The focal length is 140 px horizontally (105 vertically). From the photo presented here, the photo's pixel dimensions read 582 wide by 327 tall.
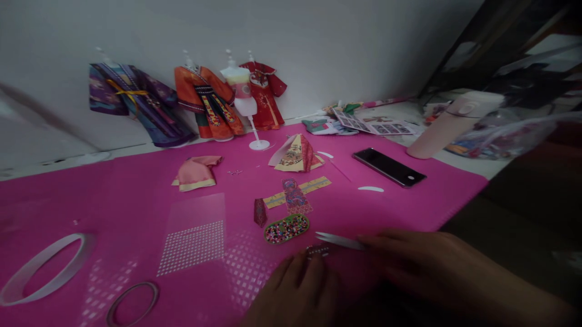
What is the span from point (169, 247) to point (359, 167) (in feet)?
1.377

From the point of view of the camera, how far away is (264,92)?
43.5 cm

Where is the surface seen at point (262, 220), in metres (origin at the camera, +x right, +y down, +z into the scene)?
(-0.059, 0.128, 0.250)

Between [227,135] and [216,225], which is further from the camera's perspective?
[227,135]

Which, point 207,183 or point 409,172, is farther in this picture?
point 409,172

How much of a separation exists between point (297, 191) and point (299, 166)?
8.1cm

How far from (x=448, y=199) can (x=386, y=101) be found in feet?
2.468

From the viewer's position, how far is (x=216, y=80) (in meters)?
0.345

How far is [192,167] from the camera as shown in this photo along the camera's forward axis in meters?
0.322

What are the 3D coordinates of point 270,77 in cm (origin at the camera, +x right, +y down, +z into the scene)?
(-7.9, -35.8, 43.4)

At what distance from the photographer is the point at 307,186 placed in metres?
0.312

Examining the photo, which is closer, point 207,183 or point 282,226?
point 282,226

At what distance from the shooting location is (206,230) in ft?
0.774

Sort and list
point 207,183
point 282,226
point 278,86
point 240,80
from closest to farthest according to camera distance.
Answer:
point 282,226, point 240,80, point 207,183, point 278,86

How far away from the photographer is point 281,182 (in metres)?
0.321

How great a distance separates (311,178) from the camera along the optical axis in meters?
0.333

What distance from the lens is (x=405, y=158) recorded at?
395mm

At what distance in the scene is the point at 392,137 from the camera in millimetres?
497

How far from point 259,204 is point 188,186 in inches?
6.20

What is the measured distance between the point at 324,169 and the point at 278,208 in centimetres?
16.6

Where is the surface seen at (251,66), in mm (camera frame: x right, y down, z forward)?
(-120, -351, 380)

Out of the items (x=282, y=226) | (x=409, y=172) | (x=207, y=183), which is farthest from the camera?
(x=409, y=172)

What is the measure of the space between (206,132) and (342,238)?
47.5 centimetres
